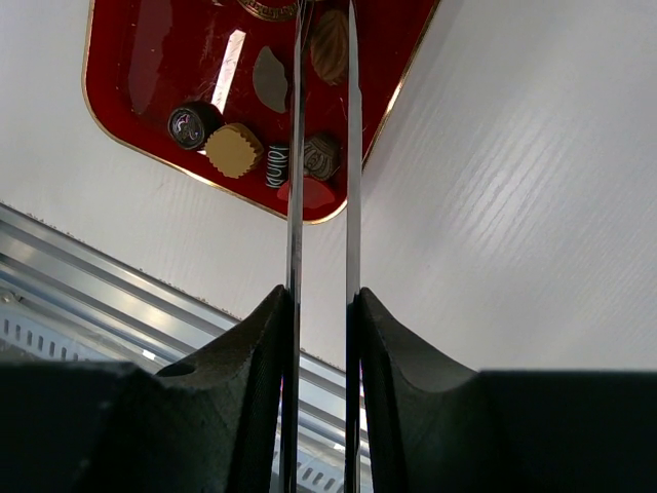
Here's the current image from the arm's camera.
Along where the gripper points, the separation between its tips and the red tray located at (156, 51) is 150 millimetres.
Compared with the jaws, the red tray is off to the left.
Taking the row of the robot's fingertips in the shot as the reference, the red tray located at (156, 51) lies above it.
